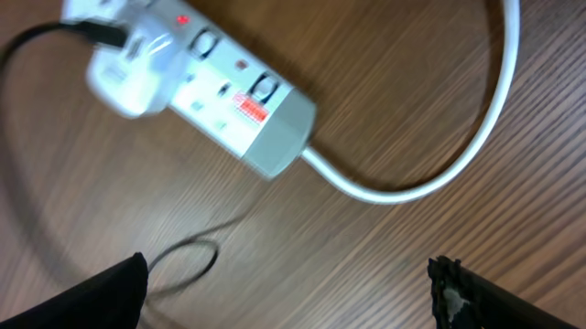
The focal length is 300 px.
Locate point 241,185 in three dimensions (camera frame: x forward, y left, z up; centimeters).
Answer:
(26.4, 4.3, -2.0)

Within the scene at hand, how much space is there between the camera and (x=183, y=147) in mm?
264

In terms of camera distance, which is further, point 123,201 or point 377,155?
point 123,201

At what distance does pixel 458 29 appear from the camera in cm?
20.3

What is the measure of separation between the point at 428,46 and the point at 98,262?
1.240ft

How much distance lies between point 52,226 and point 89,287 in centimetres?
32.7

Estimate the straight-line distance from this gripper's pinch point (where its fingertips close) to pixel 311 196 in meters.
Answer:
0.161

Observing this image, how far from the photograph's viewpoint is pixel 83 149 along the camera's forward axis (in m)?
0.284

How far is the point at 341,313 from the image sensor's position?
28.1 cm

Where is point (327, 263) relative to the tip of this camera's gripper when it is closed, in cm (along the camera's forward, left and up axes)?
(17.4, -3.4, -5.6)

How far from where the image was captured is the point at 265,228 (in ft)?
0.888

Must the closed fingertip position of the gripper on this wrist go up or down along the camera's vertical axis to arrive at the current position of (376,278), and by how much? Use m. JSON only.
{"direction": "down", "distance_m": 0.067}

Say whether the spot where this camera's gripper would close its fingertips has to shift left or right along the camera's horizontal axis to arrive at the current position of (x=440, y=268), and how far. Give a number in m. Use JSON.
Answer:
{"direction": "right", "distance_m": 0.047}

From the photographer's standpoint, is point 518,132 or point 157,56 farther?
point 518,132

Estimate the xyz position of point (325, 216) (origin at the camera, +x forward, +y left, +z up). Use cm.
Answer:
(25.7, -3.1, -4.5)

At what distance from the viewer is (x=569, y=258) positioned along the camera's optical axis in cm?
23.0

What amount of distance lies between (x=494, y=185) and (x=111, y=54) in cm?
28.7

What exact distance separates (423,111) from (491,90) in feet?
0.154

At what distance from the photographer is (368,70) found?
0.722 ft

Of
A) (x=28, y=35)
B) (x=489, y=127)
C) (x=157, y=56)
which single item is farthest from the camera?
(x=28, y=35)

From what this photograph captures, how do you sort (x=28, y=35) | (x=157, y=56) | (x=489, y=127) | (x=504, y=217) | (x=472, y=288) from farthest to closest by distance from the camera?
(x=28, y=35) > (x=504, y=217) > (x=489, y=127) > (x=157, y=56) > (x=472, y=288)

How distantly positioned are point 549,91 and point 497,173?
6.4 cm

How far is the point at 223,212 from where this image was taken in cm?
27.4

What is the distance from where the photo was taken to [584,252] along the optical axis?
0.226 metres

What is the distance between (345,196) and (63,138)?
274 mm

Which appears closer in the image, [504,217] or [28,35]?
[504,217]

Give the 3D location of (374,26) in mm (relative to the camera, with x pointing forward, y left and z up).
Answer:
(212, -60, 99)
